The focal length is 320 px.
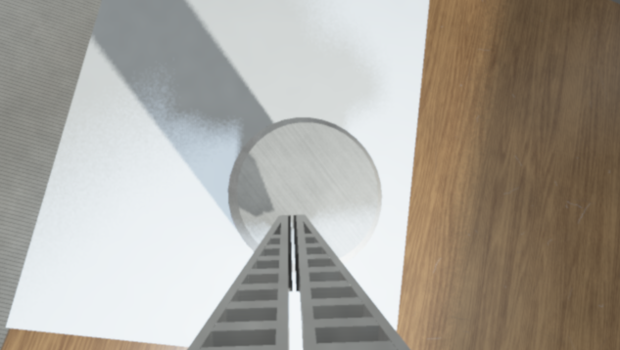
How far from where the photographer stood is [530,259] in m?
0.29

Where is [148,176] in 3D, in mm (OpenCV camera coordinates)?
(-122, 1, 233)

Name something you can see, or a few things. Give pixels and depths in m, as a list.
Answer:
- can (307,184): 0.146 m

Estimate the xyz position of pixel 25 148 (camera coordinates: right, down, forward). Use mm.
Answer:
(-943, -89, 1006)

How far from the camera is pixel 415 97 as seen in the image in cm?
29.6

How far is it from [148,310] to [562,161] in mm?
387

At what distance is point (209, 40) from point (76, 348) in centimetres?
24.8

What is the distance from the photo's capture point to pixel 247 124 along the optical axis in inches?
10.11

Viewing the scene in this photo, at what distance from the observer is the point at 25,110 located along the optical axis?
1025 millimetres

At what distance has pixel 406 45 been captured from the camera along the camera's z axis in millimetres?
303

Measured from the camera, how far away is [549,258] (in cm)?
29.9

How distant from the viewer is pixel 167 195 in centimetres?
23.4

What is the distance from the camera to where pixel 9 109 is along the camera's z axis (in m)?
1.01

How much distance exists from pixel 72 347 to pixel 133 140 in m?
0.15
